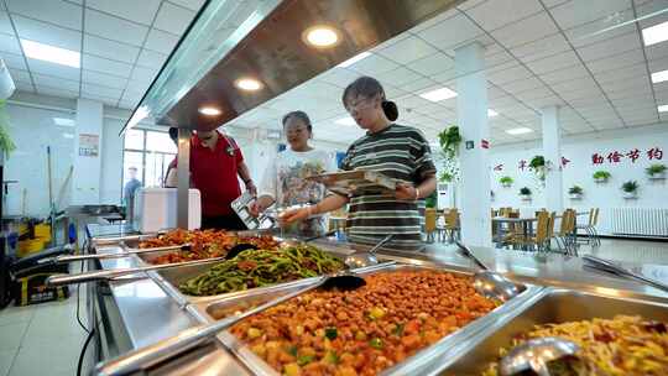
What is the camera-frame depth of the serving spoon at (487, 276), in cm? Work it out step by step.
Edge pixels: (455, 242), (520, 291)
Real span across the line of sight ≈ 20.5 cm
Apparent span = √((520 − 455)² + (291 − 242)²) = 81 px
Focal length ≈ 300 px
Distance = focal length × real span ÷ apparent span = 300 × 20.5 ÷ 81 = 75.9 cm
